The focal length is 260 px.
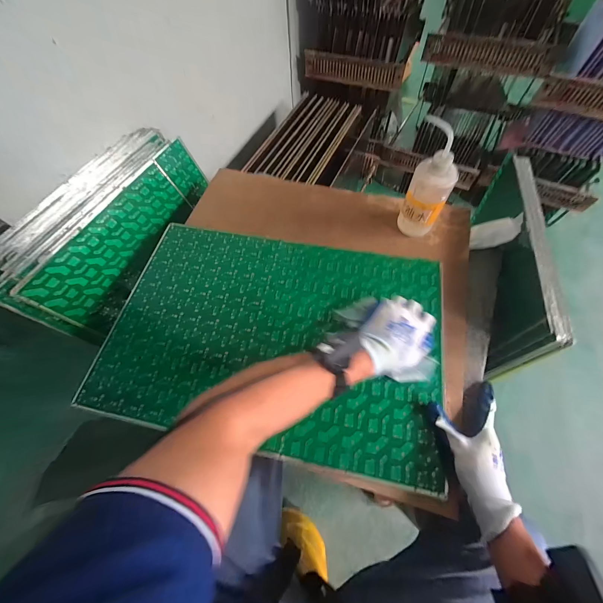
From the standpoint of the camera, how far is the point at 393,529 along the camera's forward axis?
0.774 metres

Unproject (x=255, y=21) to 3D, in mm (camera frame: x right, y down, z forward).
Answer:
(-154, -935, 860)

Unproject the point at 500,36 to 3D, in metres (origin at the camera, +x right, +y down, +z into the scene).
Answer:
(0.664, -0.886, 0.860)

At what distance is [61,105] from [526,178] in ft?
3.052

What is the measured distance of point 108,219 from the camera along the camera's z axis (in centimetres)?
57.4

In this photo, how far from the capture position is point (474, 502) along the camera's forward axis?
335 millimetres

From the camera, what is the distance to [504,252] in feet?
1.768

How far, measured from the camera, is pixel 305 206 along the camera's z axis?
0.617 m

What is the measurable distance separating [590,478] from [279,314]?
1.197 meters

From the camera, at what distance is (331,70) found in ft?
3.586

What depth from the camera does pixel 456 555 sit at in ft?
1.264

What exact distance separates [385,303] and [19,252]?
68.1 cm

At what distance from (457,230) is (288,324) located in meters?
0.428

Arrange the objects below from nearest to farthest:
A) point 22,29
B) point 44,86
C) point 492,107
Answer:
point 22,29 < point 44,86 < point 492,107

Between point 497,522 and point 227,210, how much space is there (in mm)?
701

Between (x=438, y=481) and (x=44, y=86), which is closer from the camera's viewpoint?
(x=438, y=481)

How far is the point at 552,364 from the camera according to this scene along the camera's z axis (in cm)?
91.6

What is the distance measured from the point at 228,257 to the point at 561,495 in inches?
50.26

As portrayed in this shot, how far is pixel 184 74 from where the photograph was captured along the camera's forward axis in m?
0.707

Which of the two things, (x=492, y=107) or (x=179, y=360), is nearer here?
(x=179, y=360)

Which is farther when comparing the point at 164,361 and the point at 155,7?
the point at 155,7

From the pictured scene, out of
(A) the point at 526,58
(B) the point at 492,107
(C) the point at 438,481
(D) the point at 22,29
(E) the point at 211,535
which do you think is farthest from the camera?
(B) the point at 492,107

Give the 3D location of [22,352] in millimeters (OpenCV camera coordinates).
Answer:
(-900, 164, 830)
